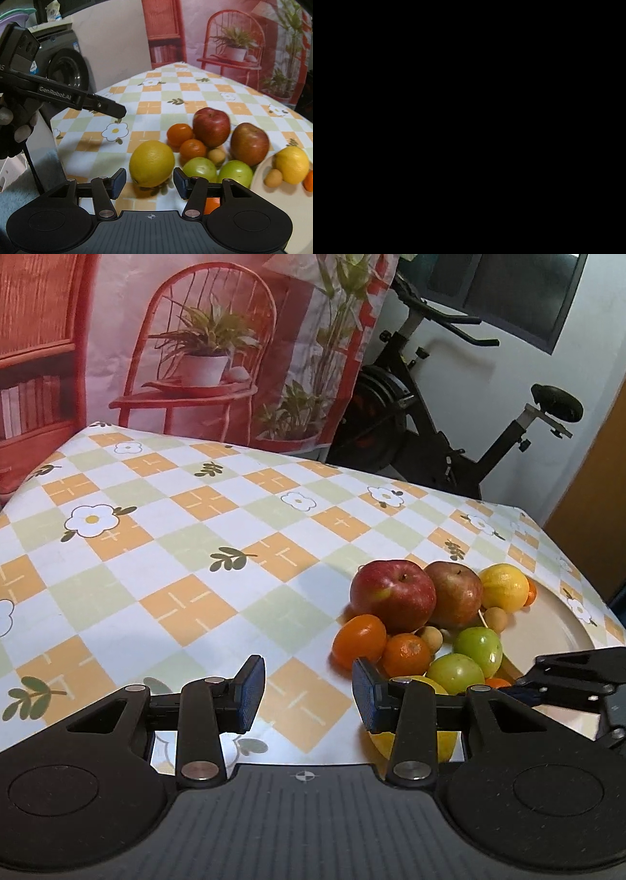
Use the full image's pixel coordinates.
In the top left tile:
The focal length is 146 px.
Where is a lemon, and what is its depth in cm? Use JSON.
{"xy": [152, 163], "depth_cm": 14.3}
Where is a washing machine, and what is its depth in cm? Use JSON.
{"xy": [64, 64], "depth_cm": 92.2}
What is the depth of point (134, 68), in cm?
112.9
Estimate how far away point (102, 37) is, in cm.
95.5
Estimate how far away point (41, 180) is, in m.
0.230
